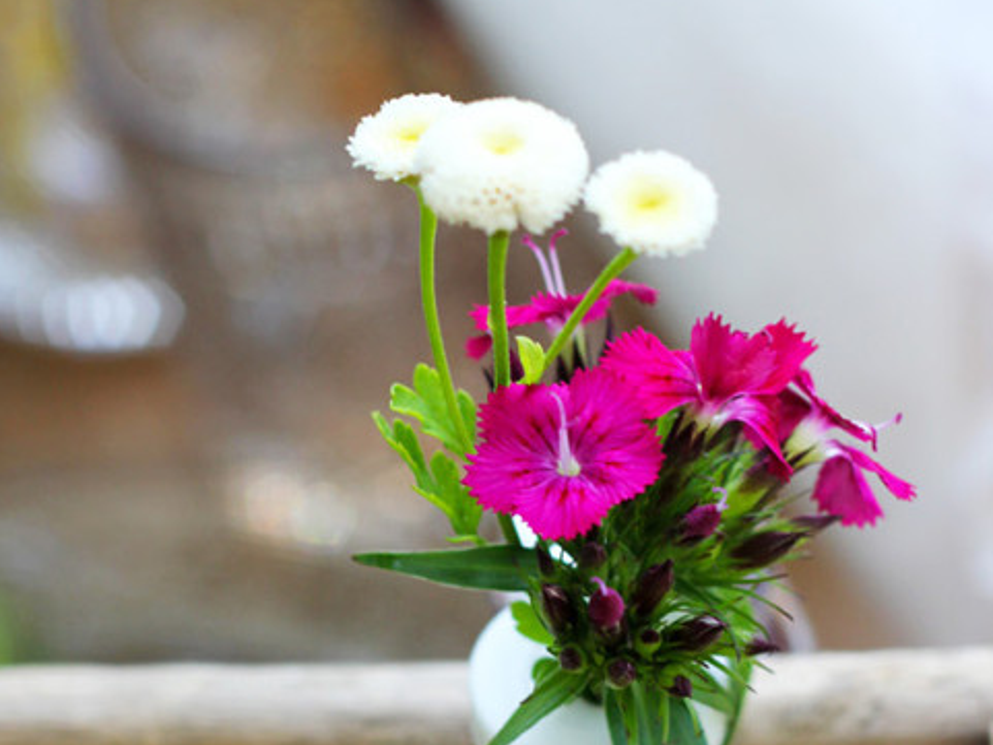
> How much distance separates the camera from the green stem at (434, 320), in m?
0.265 metres.
